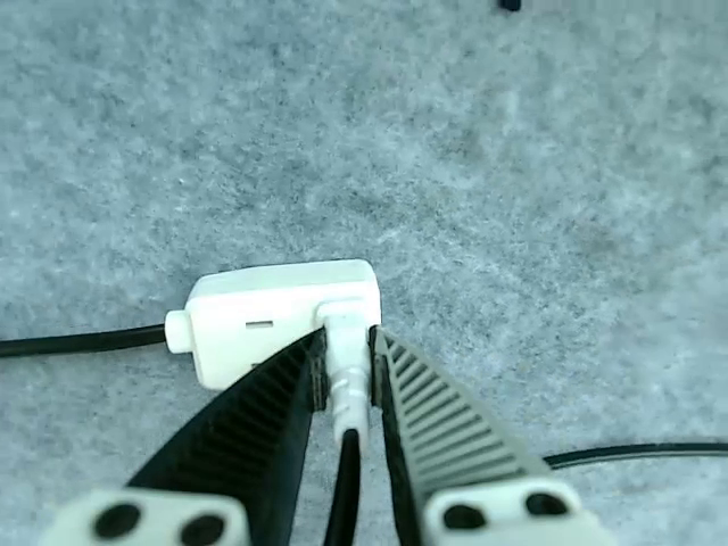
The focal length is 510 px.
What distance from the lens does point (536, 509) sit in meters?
0.074

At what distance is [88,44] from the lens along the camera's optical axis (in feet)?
0.513

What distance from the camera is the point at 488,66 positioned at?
161mm

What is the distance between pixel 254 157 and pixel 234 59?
30mm

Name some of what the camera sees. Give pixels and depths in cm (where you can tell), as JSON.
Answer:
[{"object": "white outlet socket", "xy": [278, 313]}, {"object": "small white two-prong plug", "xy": [347, 382], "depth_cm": 11.8}]

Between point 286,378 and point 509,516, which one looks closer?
point 509,516

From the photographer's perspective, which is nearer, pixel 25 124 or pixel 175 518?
pixel 175 518

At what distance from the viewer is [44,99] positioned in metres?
0.163

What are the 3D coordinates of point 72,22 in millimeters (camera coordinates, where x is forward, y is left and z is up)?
(153, 87, 75)

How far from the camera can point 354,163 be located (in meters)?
0.172

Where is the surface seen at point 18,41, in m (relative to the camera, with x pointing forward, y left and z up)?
(0.153, 0.103, 0.069)

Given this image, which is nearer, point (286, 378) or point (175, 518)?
point (175, 518)

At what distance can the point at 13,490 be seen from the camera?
20.2cm

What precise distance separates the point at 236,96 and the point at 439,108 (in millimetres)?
65

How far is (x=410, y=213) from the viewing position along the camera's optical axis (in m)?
0.178

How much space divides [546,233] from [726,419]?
10.8cm

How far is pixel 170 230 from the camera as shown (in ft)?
0.594

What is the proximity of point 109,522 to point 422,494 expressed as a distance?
0.145 ft
